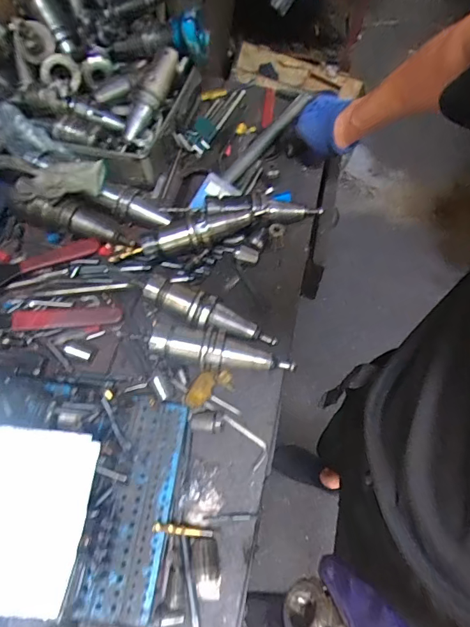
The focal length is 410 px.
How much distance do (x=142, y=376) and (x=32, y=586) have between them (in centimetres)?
26.1

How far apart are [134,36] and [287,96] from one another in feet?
0.97

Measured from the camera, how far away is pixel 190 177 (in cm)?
69.7

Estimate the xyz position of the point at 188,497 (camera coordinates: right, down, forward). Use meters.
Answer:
(-0.056, 0.222, 0.490)

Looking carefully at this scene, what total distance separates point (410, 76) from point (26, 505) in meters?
0.64

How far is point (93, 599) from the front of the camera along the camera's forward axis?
421 mm

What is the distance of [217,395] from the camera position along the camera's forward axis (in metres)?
0.55

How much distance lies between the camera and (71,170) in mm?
612

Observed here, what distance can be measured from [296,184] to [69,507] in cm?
58.6

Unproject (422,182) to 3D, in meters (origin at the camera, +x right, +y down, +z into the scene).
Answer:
(0.791, -0.554, 1.712)

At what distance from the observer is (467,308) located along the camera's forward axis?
0.31 m

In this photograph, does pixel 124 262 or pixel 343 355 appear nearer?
pixel 124 262

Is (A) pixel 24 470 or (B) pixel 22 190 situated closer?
(A) pixel 24 470

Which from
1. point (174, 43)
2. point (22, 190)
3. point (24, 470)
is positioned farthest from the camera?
point (174, 43)

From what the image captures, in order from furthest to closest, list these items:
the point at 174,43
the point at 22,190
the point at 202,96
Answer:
the point at 202,96 → the point at 174,43 → the point at 22,190

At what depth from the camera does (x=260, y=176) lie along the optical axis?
2.329 ft

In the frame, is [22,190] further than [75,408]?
Yes

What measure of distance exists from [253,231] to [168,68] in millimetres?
312

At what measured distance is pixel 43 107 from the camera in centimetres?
66.1

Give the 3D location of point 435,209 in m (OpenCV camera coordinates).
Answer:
(0.833, -0.434, 1.688)

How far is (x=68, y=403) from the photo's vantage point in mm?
483

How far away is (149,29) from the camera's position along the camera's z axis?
71.3 cm

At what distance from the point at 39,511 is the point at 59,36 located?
30.32 inches
